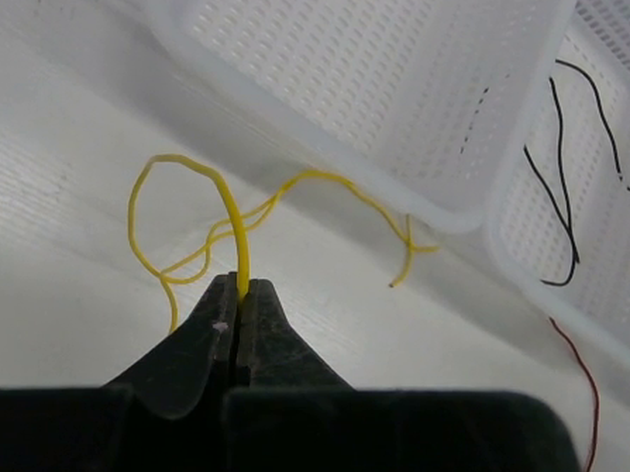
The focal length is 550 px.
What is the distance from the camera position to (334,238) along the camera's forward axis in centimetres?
43.7

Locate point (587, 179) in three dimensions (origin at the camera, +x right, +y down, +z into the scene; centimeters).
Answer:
(27.7, -5.8, 58.6)

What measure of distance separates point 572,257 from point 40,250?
0.491 meters

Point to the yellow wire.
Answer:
(237, 224)

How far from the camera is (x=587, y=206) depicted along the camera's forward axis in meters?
0.585

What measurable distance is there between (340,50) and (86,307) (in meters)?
0.270

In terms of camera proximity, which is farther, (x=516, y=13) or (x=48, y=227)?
(x=516, y=13)

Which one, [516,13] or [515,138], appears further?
[516,13]

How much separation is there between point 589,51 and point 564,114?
8.1 centimetres

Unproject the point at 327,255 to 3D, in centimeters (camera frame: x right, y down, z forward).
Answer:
(0.9, 1.5, 43.4)

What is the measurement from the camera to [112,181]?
0.350 metres

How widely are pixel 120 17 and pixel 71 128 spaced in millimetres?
83

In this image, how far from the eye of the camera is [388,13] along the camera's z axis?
1.505ft

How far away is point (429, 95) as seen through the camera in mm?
458

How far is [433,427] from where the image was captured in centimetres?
3.4

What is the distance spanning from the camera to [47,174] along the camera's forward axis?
329 mm

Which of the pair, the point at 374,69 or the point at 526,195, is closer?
the point at 374,69

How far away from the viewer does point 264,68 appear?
0.401m
